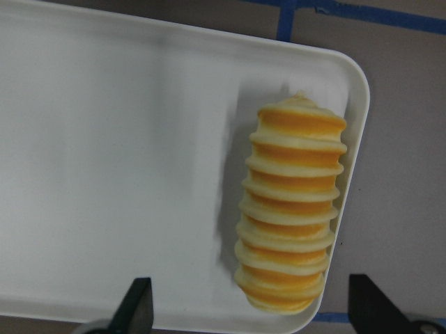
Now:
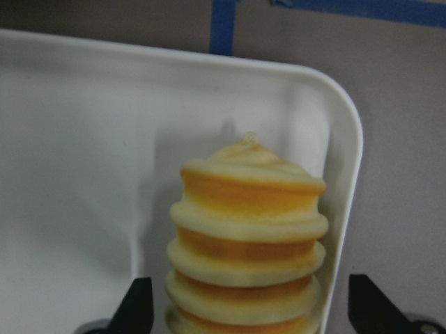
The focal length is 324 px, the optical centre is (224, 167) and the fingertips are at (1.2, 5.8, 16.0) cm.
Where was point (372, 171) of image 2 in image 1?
[374, 122]
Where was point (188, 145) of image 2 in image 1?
[258, 98]
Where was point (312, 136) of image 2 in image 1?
[337, 97]
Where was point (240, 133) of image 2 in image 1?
[292, 92]
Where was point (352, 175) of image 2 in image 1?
[361, 123]
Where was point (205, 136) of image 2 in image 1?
[270, 93]
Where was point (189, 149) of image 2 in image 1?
[259, 102]
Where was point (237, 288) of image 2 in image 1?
[294, 178]
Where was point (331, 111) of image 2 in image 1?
[350, 81]
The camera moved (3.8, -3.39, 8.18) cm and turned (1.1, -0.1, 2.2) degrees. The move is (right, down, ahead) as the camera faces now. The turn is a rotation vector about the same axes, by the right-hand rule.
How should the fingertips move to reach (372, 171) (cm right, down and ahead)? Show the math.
Match in image 1: (374, 122)
Lens distortion: small
With the camera's turn undone = (374, 122) rotated by (-1.1, 0.1, -2.2) degrees = (373, 123)
Disparity in y = 123 - 171 = -48 px
Pixels from centre = 123 - 167 = -44 px
Depth = (focal length * move down - pixels from centre * move ahead) / disparity = (324 * (-3.39) - (-44) * 8.18) / (-48) = (-1098.36 - (-359.92)) / (-48) = -738.44 / (-48) = 15.4 cm
Right of the camera = (x - centre x) * depth / focal length = (372 - 224) * 15.4 / 324 = 7.0 cm
Down from the camera = (y - centre y) * depth / focal length = (171 - 167) * 15.4 / 324 = 0.2 cm
Offset = (right, down, depth) - fingertips = (7.0, 0.2, 15.4) - (1.2, 5.8, 16.0) = (5.8, -5.6, -0.6) cm
Would the fingertips close on that exact spot? no
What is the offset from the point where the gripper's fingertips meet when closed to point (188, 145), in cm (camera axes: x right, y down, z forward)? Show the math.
Match in image 1: (258, 98)
Lens distortion: small
With the camera's turn undone = (258, 98) rotated by (-1.1, 0.1, -2.2) degrees = (256, 103)
Disparity in x = 256 - 188 = 68 px
Pixels from centre = 256 - 224 = 32 px
Depth = (focal length * move right - pixels from centre * move ahead) / disparity = (324 * 3.8 - 32 * 8.18) / 68 = (1231.2 - 261.76) / 68 = 969.44 / 68 = 14.3 cm
Right of the camera = (x - centre x) * depth / focal length = (188 - 224) * 14.3 / 324 = -1.6 cm
Down from the camera = (y - centre y) * depth / focal length = (145 - 167) * 14.3 / 324 = -1.0 cm
Offset = (right, down, depth) - fingertips = (-1.6, -1.0, 14.3) - (1.2, 5.8, 16.0) = (-2.8, -6.8, -1.7) cm
Would the fingertips close on that exact spot? no
